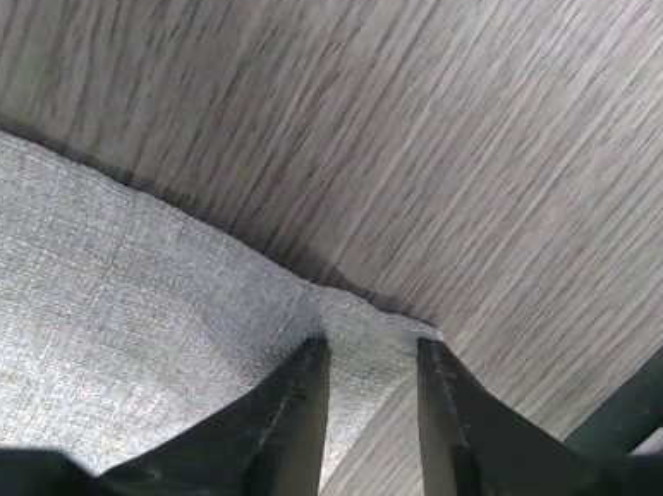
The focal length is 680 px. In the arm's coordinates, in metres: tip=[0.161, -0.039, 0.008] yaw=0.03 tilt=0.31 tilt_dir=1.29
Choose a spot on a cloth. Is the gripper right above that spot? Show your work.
Cloth: at (21, 301)
Going straight down, the gripper lands at: (363, 349)
Error right in the picture ~ -0.068 m
Error up in the picture ~ 0.019 m
Picture right, in the arm's axes = (cos(yaw), sin(yaw)) = (cos(0.03), sin(0.03)) = (1.000, 0.030)
Picture up, in the arm's axes = (-sin(yaw), cos(yaw)) = (-0.030, 1.000)
Move = error right * picture right + error up * picture up = -0.068 * (1.000, 0.030) + 0.019 * (-0.030, 1.000) = (-0.069, 0.017) m
Target = tip + move = (0.161, -0.039) + (-0.069, 0.017) = (0.092, -0.022) m
Distance to move = sqrt((-0.069)**2 + 0.017**2) = 0.071 m
Lined up (within 0.02 m)? 0.071 >= 0.02, so no
